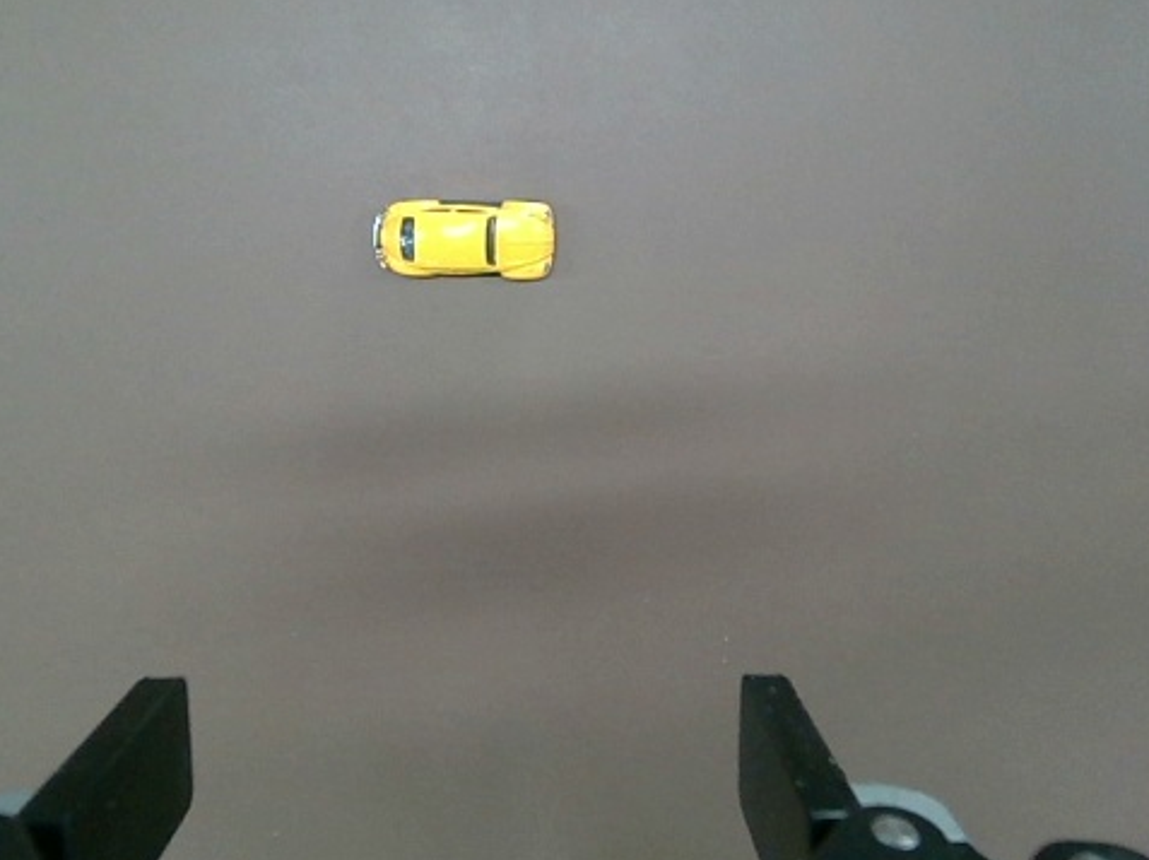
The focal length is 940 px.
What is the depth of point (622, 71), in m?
0.573
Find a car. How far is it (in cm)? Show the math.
Pixel: (463, 237)
Endpoints: (374, 240), (555, 240)
Apparent span = 555 - 374 = 181 px
Real span ≈ 11.0 cm
Depth = focal length · real span / apparent span = 940 · 11.0 / 181 = 57.1 cm
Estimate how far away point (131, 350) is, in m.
0.598
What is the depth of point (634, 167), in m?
0.582
